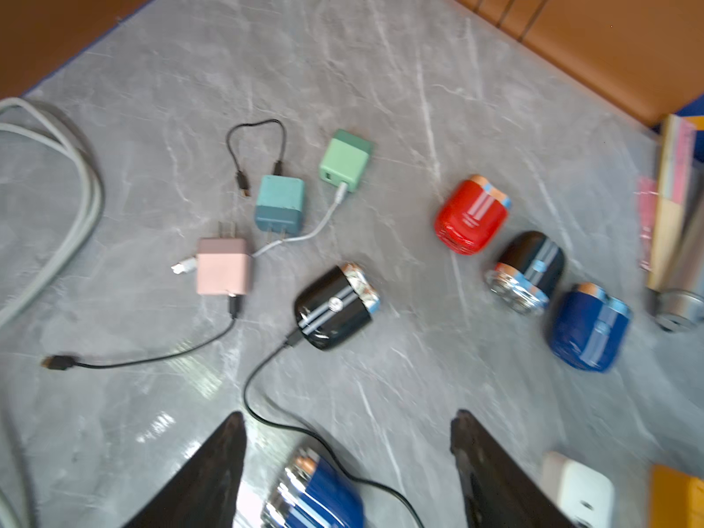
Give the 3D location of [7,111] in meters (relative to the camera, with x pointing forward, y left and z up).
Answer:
(0.297, 0.354, 0.146)

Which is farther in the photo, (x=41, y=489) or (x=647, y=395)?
(x=647, y=395)

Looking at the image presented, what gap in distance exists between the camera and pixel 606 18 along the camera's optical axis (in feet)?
1.110

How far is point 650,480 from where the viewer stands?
26.5 centimetres

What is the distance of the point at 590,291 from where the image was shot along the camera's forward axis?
27.0cm

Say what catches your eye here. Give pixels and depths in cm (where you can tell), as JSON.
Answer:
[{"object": "teal charger", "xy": [280, 205], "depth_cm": 26.7}, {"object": "blue shaver", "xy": [316, 496], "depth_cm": 21.1}, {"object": "thick pale cable", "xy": [87, 196]}, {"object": "black cord", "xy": [247, 397]}, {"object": "mint-green charger", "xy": [345, 159], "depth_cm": 28.6}, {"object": "black electric shaver", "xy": [332, 306], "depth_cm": 24.4}]

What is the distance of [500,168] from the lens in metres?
0.330

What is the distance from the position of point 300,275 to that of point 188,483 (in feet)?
0.712

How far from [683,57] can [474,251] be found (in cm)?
32.4

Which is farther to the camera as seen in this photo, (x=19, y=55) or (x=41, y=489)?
(x=19, y=55)

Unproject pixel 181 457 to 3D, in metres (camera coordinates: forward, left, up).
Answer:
(0.237, 0.136, -0.143)

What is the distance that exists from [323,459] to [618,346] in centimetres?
26.6

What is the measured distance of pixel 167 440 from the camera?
0.239m

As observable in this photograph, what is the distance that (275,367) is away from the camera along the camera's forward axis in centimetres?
25.9

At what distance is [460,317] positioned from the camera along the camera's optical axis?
284 millimetres

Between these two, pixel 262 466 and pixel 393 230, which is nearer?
pixel 262 466

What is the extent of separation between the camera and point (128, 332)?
256 mm

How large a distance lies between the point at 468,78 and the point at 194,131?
1.061 feet
